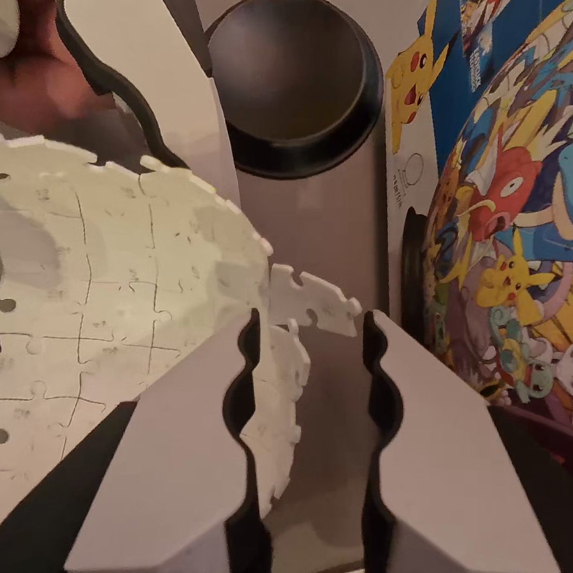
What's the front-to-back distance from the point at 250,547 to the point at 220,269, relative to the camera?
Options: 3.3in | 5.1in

3.3in

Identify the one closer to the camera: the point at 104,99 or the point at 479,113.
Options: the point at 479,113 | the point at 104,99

the point at 479,113

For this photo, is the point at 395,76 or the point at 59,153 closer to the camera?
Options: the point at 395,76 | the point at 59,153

the point at 59,153

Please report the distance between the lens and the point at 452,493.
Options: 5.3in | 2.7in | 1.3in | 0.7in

2.7in

